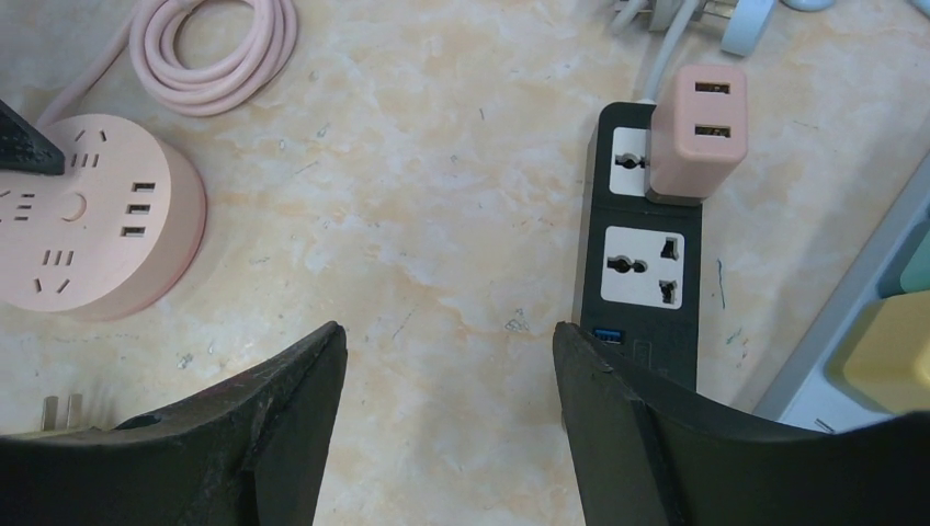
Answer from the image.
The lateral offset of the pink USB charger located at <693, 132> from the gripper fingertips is 9 centimetres right.
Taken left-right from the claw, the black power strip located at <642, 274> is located 8 centimetres right.
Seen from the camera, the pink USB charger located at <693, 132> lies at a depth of 17 centimetres.
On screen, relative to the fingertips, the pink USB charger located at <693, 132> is higher.
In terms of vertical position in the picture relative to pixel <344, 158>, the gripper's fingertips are further down.
